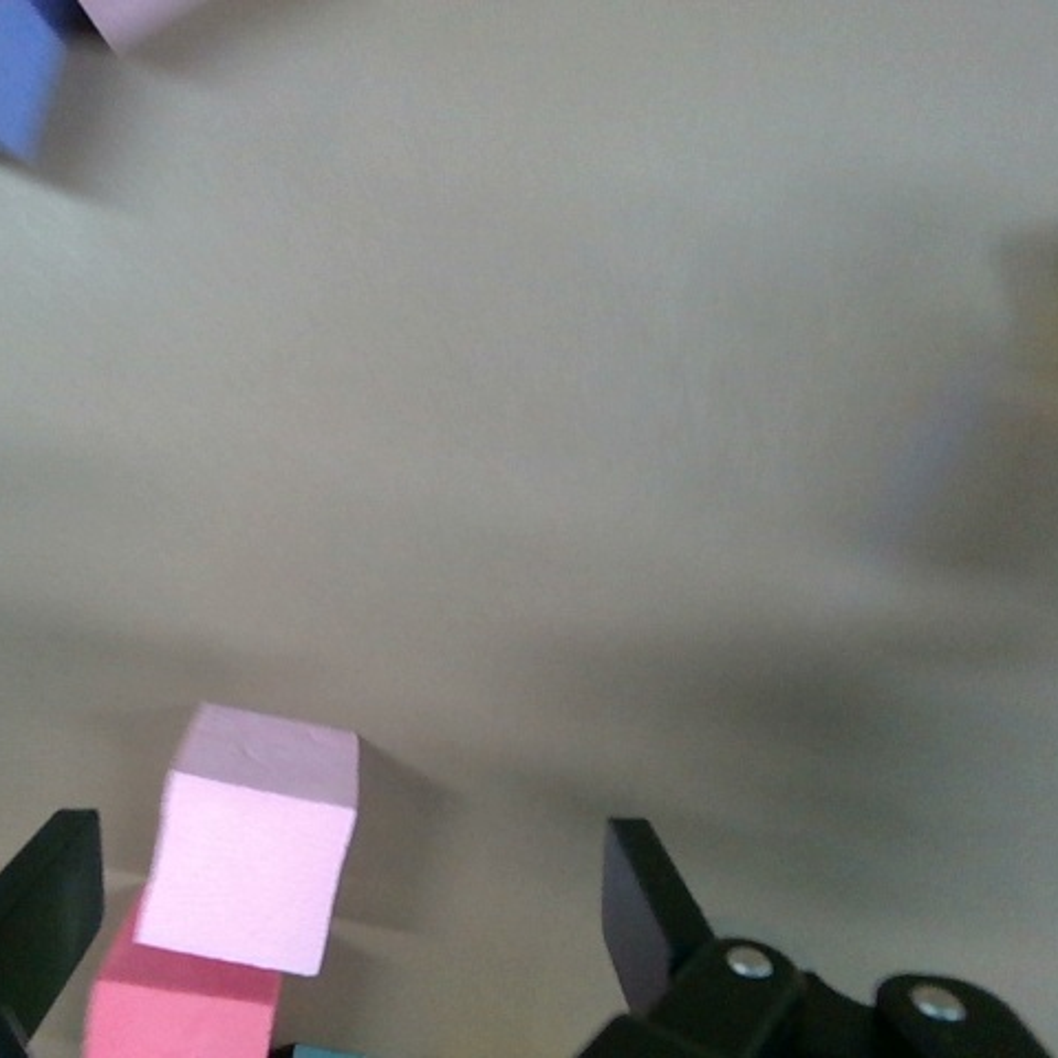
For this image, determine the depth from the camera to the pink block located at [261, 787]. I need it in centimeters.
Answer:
Around 27 centimeters
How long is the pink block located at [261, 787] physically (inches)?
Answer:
Around 3 inches
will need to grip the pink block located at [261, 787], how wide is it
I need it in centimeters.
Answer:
Around 6 centimeters
